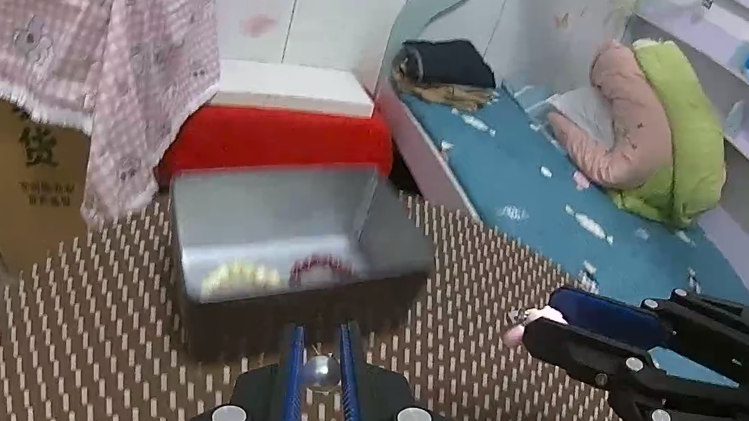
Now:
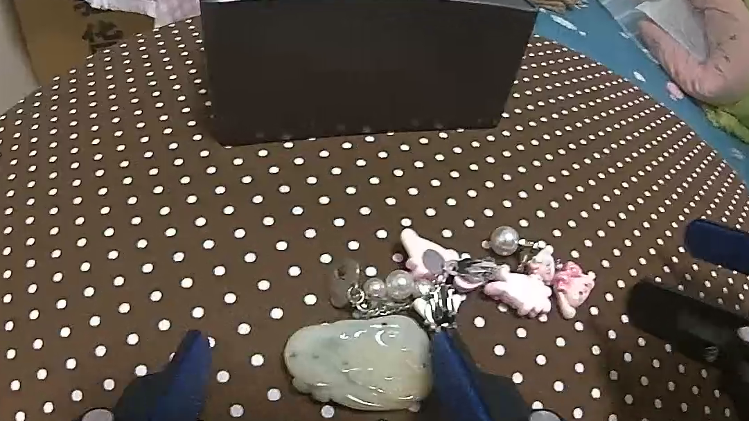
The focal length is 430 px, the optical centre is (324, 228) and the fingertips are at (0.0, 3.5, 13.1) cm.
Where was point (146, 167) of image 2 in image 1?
[124, 377]
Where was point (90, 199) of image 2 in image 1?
[76, 397]
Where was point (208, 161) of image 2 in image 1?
[183, 377]
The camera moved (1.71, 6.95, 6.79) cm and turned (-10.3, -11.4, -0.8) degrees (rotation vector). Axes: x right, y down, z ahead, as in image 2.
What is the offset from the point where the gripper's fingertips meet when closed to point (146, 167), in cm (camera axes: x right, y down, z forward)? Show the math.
In image 1: (124, 377)
Lens distortion: too large to triangulate
Depth: about 17.5 cm
Right of the camera: about -7.8 cm
Down from the camera: about -2.7 cm
Offset = (right, down, depth) - fingertips = (-7.8, -2.7, 17.5) - (0.0, 3.5, 13.1) = (-7.8, -6.2, 4.4) cm
If I closed now, would that point be between the fingertips? no
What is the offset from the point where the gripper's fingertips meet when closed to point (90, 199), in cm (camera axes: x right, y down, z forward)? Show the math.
In image 1: (76, 397)
Lens distortion: too large to triangulate
Depth: about 16.2 cm
Right of the camera: about -9.9 cm
Down from the camera: about -1.3 cm
Offset = (right, down, depth) - fingertips = (-9.9, -1.3, 16.2) - (0.0, 3.5, 13.1) = (-9.9, -4.8, 3.1) cm
If I closed now, would that point be between the fingertips? no
